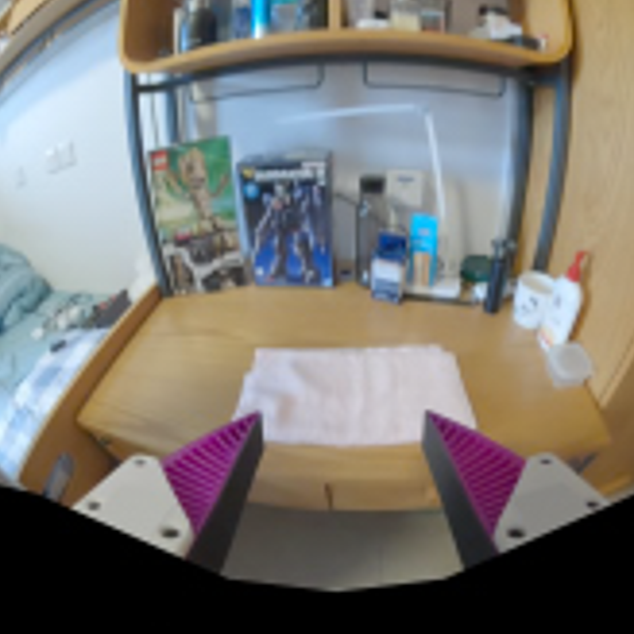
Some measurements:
> For the spot at x=160, y=291 and the spot at x=361, y=519, whose distance to the camera is larger? Return JSON.
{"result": "spot at x=361, y=519"}
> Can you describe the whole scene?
A gripper faces a wooden desk with a shelf above it in what looks like a bedroom. Boxes, a lamp, bottles and other small items stand along the back and right side of the desk, with a folded piece of fabric near the front. Part of a bed with bluish bedding is visible on the left.
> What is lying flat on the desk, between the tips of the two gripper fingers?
It is a folded, pale towel or cloth.
> Could you figure out which of the wooden desk @ x=175, y=365 and the white towel @ x=357, y=392 is farther away? Return JSON.
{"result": "wooden desk"}
> From where this photo was taken, how far away is the spot at x=137, y=106? Use cm. Return JSON.
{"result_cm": 54.1}
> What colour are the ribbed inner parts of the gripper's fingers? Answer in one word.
Purple
